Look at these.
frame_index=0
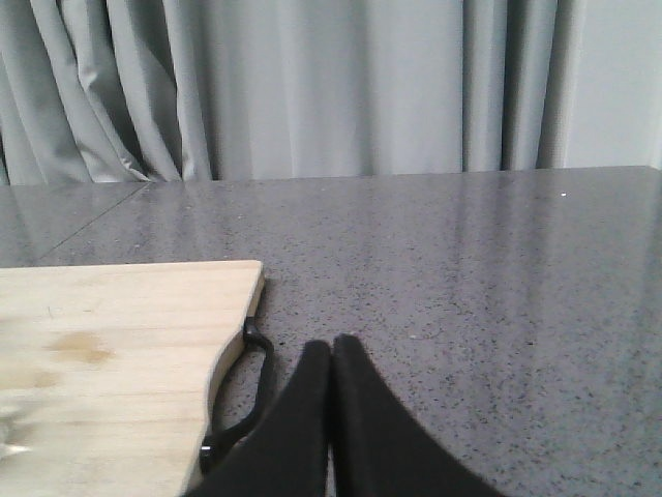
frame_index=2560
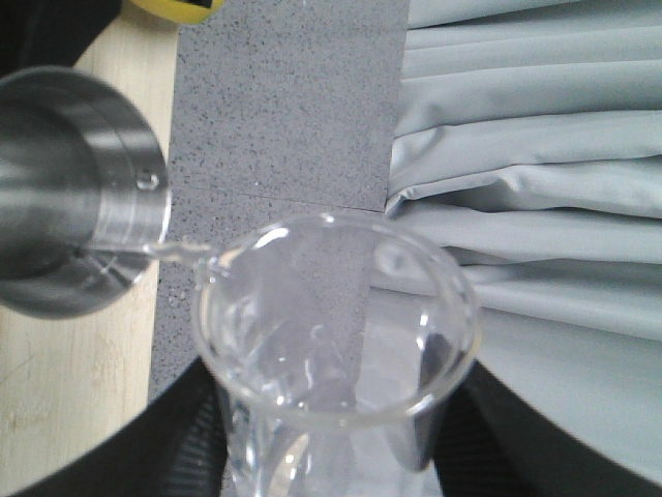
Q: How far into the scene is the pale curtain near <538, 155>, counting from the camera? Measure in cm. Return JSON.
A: {"answer_cm": 47.4}
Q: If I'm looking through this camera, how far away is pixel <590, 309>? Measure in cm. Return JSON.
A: {"answer_cm": 45.9}
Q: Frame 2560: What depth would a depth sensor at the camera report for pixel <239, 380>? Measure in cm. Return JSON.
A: {"answer_cm": 9.9}
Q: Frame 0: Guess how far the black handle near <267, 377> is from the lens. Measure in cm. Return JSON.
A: {"answer_cm": 26.8}
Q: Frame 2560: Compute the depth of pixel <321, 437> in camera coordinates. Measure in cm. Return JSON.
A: {"answer_cm": 8.5}
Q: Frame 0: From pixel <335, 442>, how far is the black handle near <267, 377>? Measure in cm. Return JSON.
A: {"answer_cm": 17.8}
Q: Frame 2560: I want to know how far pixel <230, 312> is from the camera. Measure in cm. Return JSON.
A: {"answer_cm": 9.8}
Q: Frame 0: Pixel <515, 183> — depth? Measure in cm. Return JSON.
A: {"answer_cm": 62.7}
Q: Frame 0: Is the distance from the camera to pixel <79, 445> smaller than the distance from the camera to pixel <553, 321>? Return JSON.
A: {"answer": true}
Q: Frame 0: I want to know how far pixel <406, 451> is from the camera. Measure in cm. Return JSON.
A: {"answer_cm": 7.1}
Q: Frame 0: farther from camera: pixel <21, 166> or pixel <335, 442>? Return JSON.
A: {"answer": "pixel <21, 166>"}
